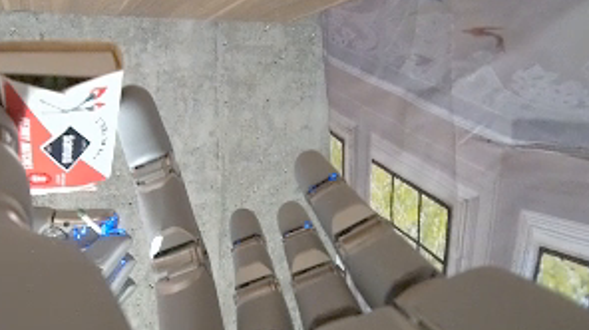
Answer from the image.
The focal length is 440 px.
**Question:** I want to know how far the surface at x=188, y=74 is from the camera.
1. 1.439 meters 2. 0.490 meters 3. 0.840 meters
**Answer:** 3

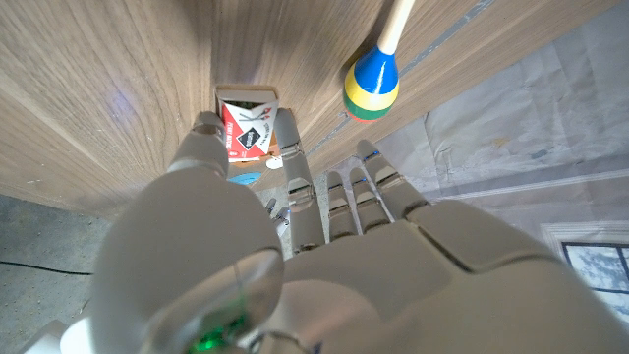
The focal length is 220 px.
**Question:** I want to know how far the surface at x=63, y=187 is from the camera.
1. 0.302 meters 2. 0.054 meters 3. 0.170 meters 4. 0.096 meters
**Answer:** 1

